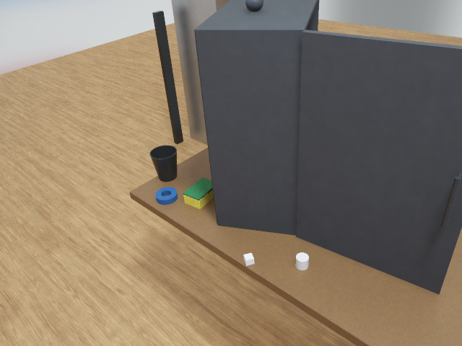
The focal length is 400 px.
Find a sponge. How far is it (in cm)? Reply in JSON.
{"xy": [199, 193], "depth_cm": 123.3}
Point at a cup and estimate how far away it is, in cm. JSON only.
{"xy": [165, 164], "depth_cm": 131.9}
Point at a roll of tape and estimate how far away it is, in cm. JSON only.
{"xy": [166, 199], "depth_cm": 125.6}
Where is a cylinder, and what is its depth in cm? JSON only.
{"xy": [302, 261], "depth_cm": 98.8}
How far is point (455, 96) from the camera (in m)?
0.686
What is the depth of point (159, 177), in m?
1.373
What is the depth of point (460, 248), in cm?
102.8
